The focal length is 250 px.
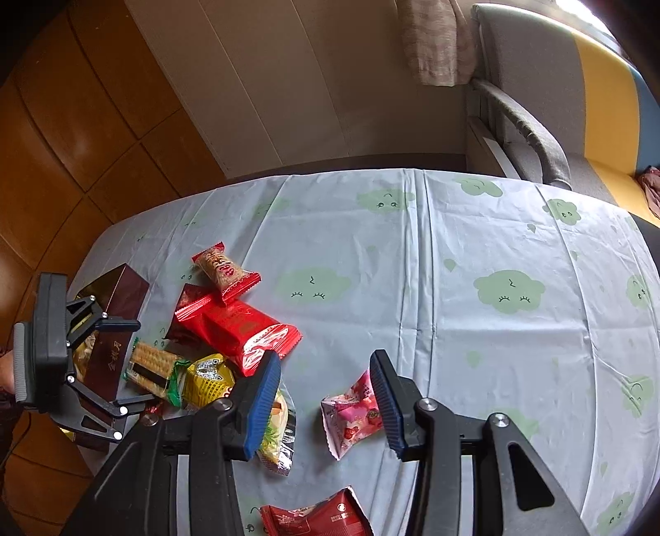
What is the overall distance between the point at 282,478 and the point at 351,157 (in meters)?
1.33

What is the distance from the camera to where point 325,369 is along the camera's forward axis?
0.618 feet

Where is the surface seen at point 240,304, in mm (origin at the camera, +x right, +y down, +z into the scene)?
(-78, 15, 227)

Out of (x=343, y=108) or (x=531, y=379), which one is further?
(x=343, y=108)

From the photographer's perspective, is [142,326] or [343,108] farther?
[343,108]

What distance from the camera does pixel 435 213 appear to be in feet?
0.79

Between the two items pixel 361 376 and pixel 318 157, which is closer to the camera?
pixel 361 376

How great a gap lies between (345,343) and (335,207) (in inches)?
6.52

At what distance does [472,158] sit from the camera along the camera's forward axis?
84.6cm

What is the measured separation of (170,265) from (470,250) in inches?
15.13

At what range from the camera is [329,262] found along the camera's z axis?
24.4 cm

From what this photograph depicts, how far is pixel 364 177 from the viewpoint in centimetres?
30.6

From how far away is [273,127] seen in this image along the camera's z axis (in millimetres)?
1116

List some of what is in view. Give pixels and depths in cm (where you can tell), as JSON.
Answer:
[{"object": "grey chair", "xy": [536, 123]}, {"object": "red packet", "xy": [317, 517]}, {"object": "pale yellow-green packet", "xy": [278, 437], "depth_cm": 14.6}, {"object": "pink candy packet", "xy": [350, 412], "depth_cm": 14.2}]

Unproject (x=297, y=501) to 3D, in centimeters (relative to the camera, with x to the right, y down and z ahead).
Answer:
(-1.9, 15.3, 13.3)

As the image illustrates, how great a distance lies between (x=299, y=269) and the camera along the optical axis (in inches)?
9.81

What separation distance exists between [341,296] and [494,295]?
0.443 ft

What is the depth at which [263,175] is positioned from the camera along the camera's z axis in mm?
1388
